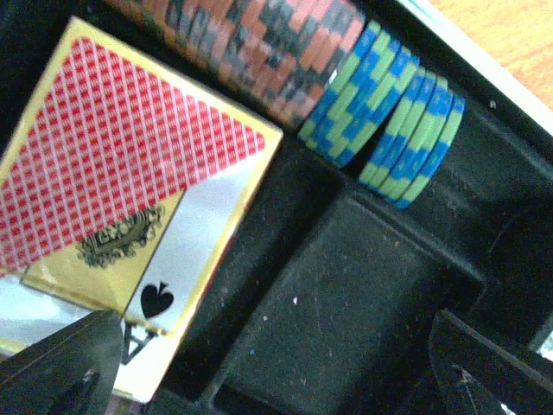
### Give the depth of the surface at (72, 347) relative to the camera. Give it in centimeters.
Around 7.3 centimeters.

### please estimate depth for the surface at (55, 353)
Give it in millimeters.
I'd estimate 68 millimeters.

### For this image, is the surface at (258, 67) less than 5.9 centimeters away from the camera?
no

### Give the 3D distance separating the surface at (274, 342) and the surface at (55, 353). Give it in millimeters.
My estimate is 88 millimeters.

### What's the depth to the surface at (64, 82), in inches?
It's 3.5 inches away.

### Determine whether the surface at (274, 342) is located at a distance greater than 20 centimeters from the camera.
no

